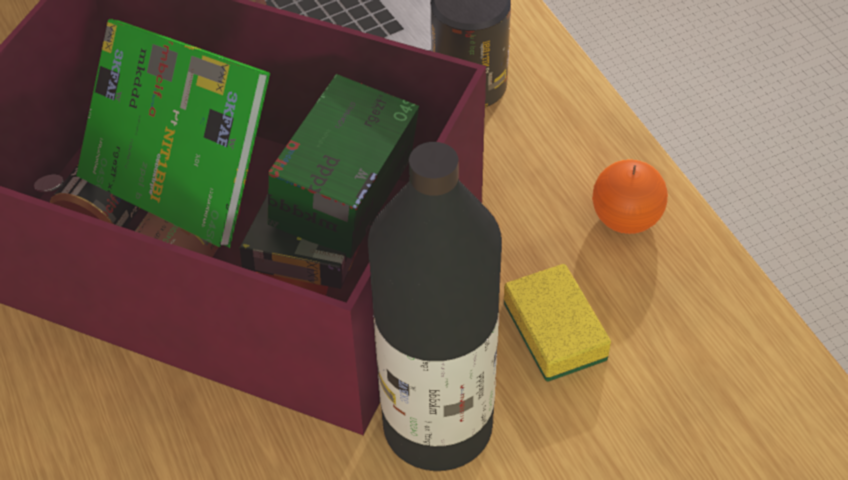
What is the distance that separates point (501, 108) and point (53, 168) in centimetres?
42.3

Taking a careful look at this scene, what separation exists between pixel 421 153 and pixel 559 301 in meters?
0.32

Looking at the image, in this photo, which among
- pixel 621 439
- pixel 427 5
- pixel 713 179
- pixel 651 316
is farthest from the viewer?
pixel 713 179

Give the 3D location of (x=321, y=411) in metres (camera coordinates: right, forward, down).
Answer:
(-0.081, 1.021, 0.135)

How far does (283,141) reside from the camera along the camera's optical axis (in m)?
1.21

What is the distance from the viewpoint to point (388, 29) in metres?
1.30

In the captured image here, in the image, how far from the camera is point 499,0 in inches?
46.34

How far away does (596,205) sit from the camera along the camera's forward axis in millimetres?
1125

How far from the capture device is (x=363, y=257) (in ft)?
3.71

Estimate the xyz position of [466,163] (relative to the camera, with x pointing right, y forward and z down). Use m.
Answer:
(0.035, 1.073, -0.063)

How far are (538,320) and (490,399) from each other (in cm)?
11.2

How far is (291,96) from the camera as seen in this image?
3.797ft

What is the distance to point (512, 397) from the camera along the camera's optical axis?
1.04m

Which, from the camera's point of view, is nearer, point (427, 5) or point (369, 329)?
point (369, 329)

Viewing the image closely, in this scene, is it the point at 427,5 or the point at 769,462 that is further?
the point at 427,5

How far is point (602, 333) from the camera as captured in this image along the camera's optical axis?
1046mm

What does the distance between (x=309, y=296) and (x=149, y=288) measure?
15.3 centimetres

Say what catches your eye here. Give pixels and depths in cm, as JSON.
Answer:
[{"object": "book", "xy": [172, 129], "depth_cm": 101.5}, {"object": "box", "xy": [341, 165], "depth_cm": 100.0}]
